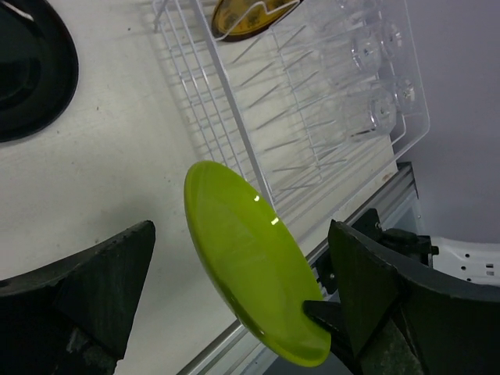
**Question:** What is the remaining forward travel for the fingers to reach the black plate at (39, 60)? No need to be exact.
**Answer:** Still 7 in.

**Question:** How much does the wrist need to advance for the fingertips to be even with the green plate at (255, 265)? No need to be exact.
**Answer:** 1 in or so.

**Question:** Could you work out how far sideways the hand has to go to line up with the black plate at (39, 60)? No need to be exact.
**Answer:** Looks like 7 in to the left.

